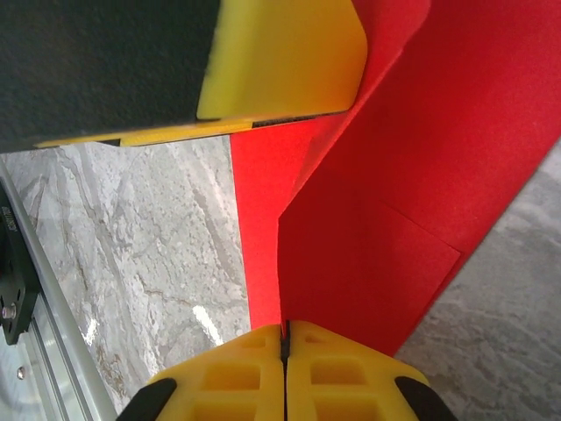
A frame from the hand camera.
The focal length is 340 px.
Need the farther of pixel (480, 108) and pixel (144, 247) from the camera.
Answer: Pixel (144, 247).
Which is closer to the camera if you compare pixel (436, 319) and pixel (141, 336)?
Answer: Pixel (436, 319).
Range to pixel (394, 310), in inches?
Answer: 3.5 in.
